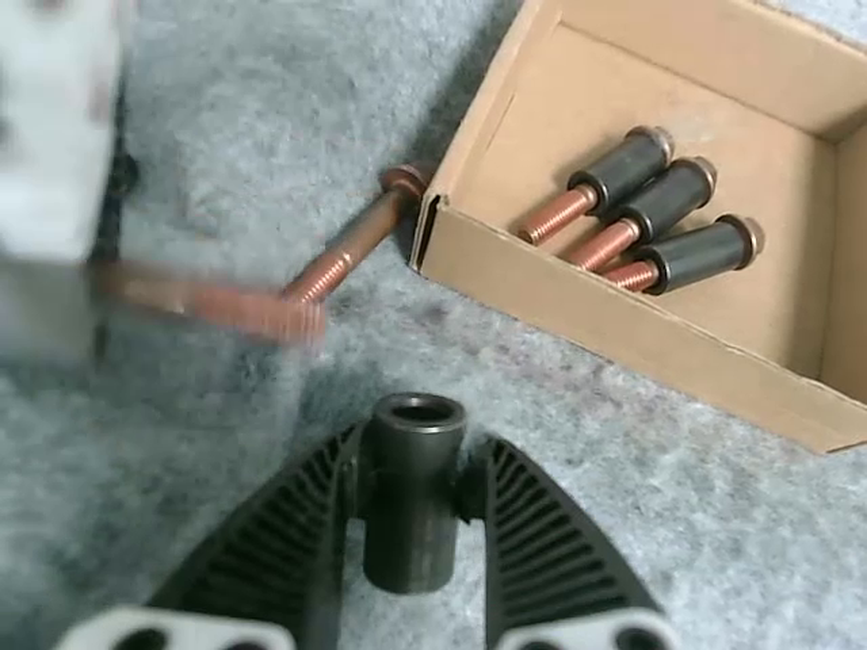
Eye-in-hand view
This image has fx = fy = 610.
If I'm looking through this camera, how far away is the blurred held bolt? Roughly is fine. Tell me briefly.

It's roughly 7 in from the lens.

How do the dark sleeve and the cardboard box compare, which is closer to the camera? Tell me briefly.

The dark sleeve sits closer.

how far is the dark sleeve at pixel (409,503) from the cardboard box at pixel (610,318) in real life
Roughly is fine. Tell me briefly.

About 4 in apart.

